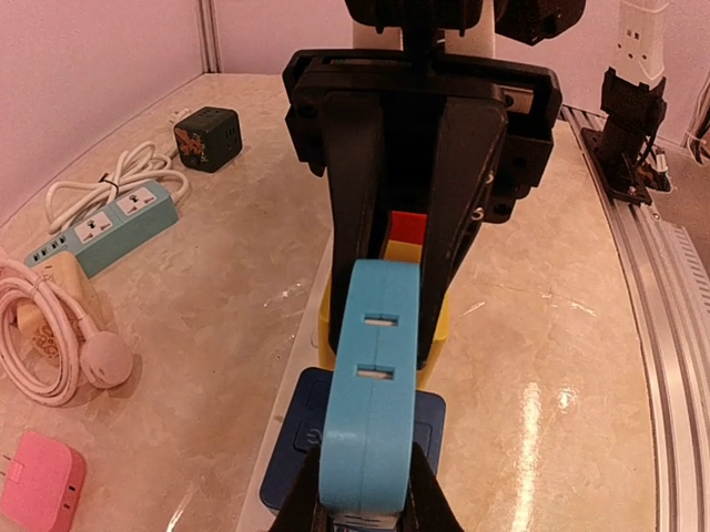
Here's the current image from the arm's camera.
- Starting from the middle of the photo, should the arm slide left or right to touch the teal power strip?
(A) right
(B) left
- (B)
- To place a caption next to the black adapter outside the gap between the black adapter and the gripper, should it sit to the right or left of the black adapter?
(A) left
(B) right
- (A)
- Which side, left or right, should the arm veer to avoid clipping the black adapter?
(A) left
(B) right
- (B)
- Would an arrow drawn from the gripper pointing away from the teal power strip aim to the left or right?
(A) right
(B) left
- (A)
